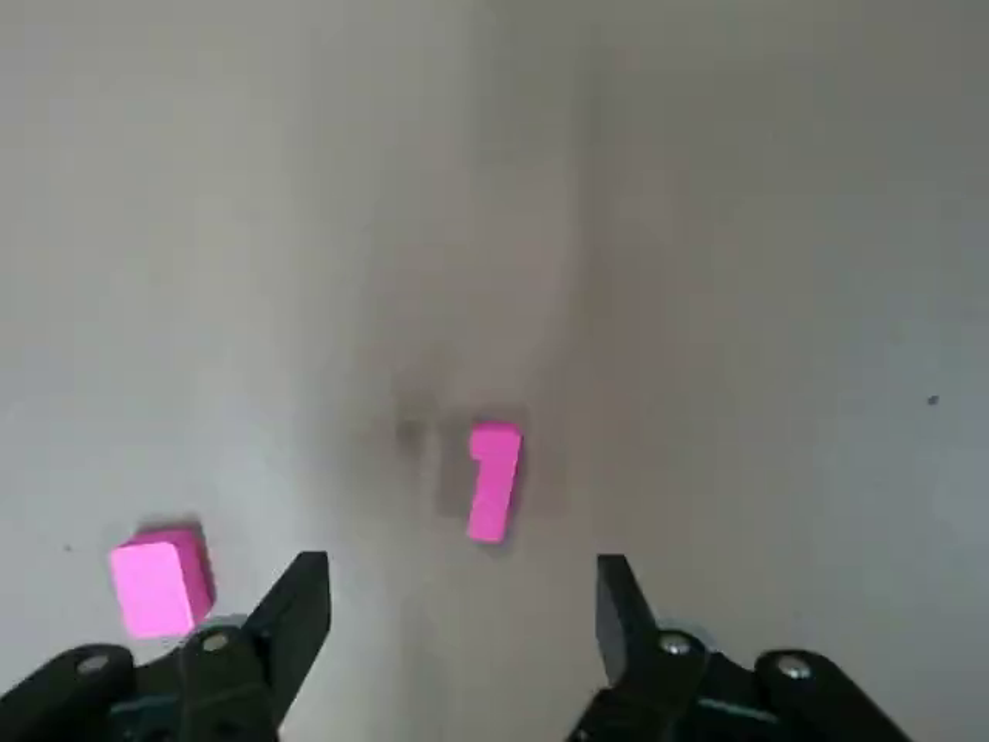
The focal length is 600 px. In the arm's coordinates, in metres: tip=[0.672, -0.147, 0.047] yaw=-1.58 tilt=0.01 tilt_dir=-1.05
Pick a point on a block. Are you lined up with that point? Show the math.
Block: pixel (158, 583)
Going straight down, the gripper lands at: (471, 524)
Error right in the image ≈ -0.105 m
Error up in the image ≈ -0.021 m
Image right, in the arm's axes = (cos(yaw), sin(yaw)) = (cos(-1.58), sin(-1.58)) = (-0.009, -1.000)
Image up, in the arm's axes = (-sin(yaw), cos(yaw)) = (1.000, -0.009)
Move = error right · image right + error up · image up = -0.105 · (-0.009, -1.000) + (-0.021) · (1.000, -0.009) = (-0.020, 0.105) m
Goal = tip + move = (0.672, -0.147) + (-0.020, 0.105) = (0.652, -0.042) m
Length of the move = √((-0.020)² + 0.105²) = 0.107 m
Lined up (within 0.02 m)? 0.107 ≥ 0.02, so no
